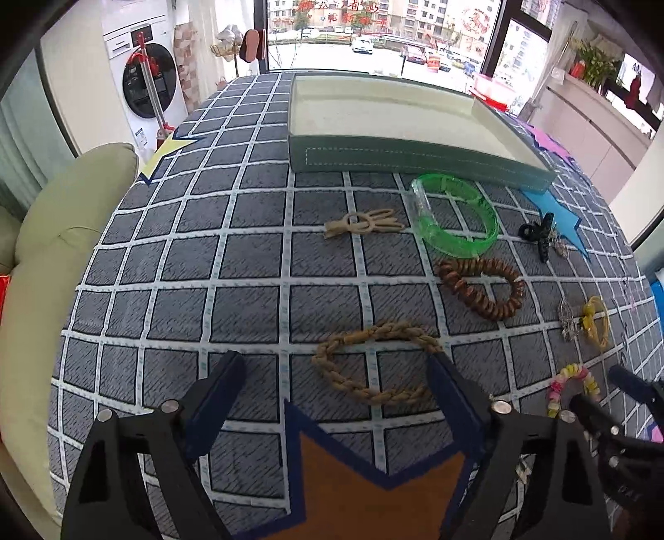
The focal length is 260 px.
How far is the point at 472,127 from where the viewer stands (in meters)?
0.28

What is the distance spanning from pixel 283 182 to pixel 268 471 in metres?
0.19

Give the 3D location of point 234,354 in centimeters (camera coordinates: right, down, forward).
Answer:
(-4.5, 3.1, 10.6)

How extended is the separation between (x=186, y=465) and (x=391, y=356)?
10.3cm

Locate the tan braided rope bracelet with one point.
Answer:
(373, 366)

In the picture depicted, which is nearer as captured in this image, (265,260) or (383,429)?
(383,429)

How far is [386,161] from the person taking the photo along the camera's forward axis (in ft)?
0.60

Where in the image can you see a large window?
(373, 37)

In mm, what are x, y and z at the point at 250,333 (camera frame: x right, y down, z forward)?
(-43, 25, 124)

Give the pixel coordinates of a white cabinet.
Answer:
(598, 124)

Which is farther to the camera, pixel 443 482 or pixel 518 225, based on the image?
pixel 518 225

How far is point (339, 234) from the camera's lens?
0.16 m

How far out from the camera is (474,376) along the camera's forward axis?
11.8 cm

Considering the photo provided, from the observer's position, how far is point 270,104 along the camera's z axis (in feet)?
0.87

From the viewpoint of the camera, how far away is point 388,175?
0.634ft

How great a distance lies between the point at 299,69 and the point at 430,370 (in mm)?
2170

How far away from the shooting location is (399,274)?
0.15m

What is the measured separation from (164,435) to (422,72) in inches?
88.78

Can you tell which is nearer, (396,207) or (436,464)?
(436,464)

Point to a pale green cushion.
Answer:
(62, 232)

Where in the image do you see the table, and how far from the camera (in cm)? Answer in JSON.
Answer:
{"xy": [248, 258], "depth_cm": 14.6}

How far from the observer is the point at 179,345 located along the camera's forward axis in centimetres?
11.7

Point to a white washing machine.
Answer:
(132, 89)
